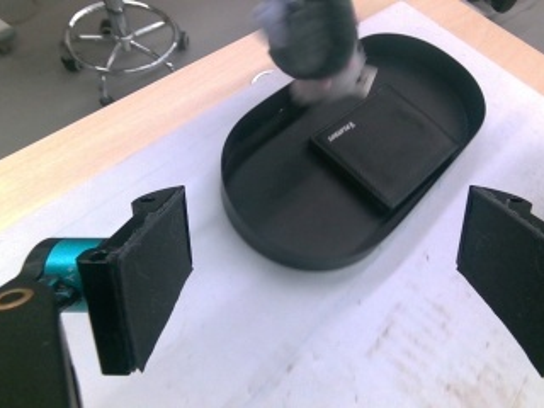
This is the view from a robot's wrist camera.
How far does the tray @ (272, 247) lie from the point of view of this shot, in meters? 0.258 m
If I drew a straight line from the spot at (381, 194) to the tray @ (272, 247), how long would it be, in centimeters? 10.8 cm
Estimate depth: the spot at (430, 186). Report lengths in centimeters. 31.7 cm
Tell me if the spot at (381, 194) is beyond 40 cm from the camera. no
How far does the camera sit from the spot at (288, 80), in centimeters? 36.8 cm
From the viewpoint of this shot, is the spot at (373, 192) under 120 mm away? no
